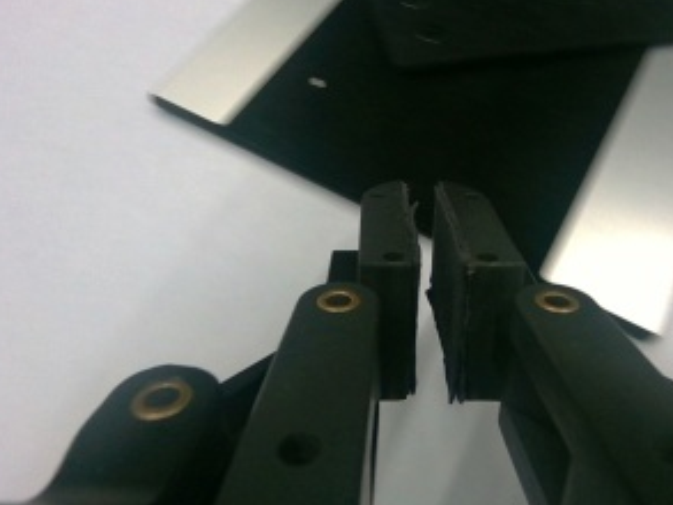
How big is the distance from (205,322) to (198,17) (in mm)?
117

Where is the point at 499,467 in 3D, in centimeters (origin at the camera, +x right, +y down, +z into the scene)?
(3.6, 4.7, 10.6)

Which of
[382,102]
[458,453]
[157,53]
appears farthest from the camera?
[157,53]

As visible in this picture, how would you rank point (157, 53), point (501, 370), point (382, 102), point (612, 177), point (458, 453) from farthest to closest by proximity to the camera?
point (157, 53), point (382, 102), point (612, 177), point (458, 453), point (501, 370)

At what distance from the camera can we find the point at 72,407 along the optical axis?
0.124 metres

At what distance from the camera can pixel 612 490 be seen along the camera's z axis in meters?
0.045

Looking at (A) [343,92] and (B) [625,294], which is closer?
(B) [625,294]

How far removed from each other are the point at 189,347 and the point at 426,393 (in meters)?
0.059

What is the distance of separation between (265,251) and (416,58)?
8.1cm

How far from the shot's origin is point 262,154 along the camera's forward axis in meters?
0.151

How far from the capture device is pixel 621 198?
0.132 meters

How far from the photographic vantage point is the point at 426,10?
0.172 meters

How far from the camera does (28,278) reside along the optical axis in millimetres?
142

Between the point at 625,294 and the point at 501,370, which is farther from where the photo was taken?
the point at 625,294

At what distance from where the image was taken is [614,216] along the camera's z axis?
0.130m

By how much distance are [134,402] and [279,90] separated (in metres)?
0.124

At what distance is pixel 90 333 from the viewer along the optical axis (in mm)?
132

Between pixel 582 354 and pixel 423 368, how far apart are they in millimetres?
55

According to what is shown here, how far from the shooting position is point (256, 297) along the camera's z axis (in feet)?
0.432

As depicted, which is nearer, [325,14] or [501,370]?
[501,370]

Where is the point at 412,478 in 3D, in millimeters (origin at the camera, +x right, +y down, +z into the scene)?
(17, 49, 107)

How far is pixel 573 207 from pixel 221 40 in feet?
0.425

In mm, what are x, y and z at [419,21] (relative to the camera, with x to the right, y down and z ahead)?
(29, -80, 169)
